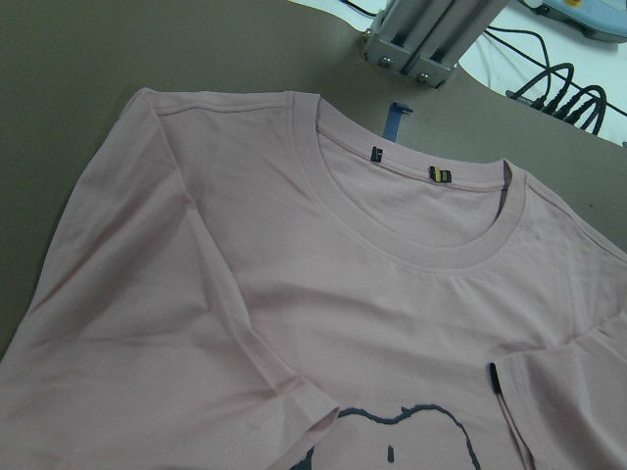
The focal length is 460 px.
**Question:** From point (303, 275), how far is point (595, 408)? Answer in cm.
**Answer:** ~22.2 centimeters

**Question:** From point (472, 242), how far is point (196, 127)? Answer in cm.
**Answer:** ~20.5 centimeters

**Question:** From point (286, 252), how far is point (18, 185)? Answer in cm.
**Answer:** ~15.1 centimeters

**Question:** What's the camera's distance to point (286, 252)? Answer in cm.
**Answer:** ~27.9 centimeters

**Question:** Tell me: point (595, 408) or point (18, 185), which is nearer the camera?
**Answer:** point (18, 185)

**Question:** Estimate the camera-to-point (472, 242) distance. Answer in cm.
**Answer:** ~32.6 centimeters

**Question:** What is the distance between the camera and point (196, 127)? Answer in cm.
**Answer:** ~28.9 centimeters

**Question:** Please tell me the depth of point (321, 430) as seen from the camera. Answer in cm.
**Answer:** ~24.5 centimeters

